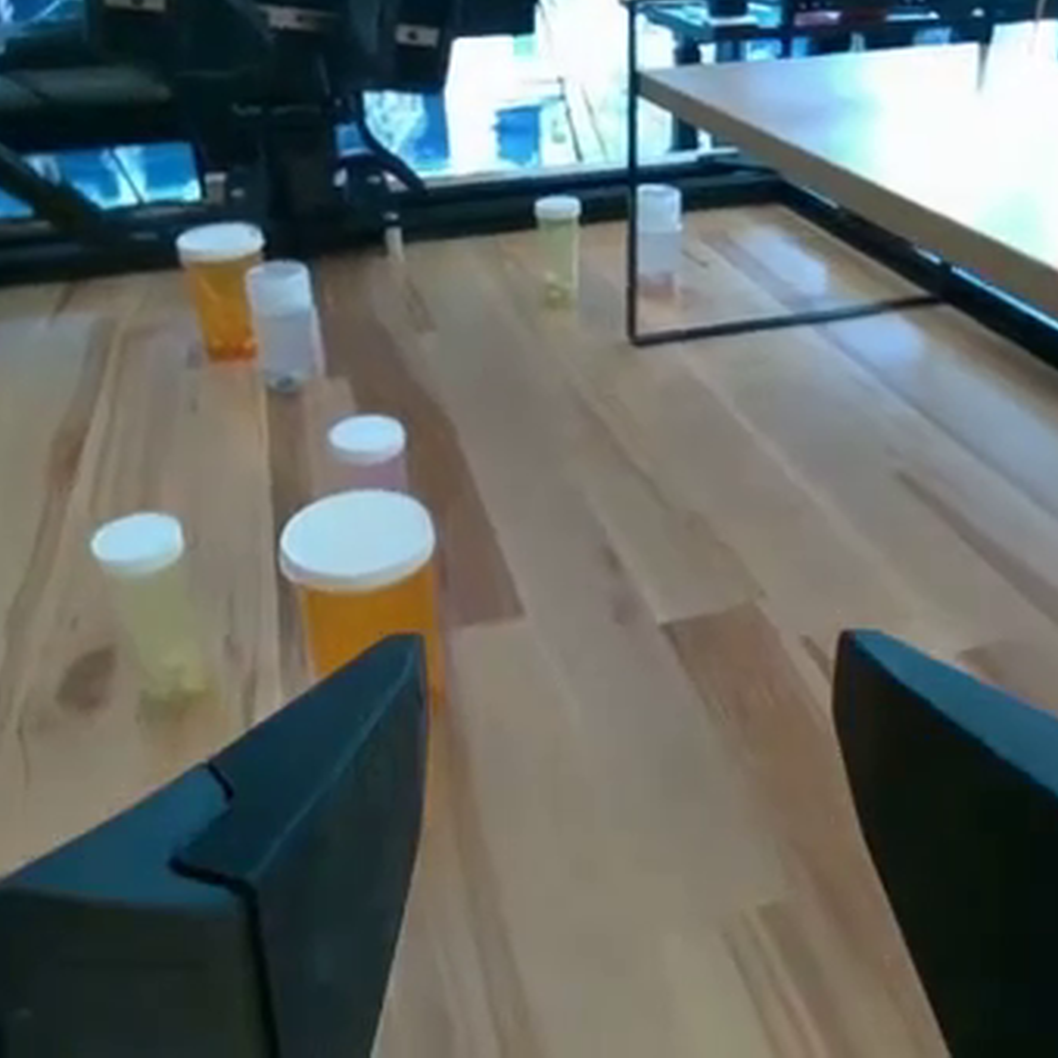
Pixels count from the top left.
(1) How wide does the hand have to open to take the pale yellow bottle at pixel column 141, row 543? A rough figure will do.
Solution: 1 inch.
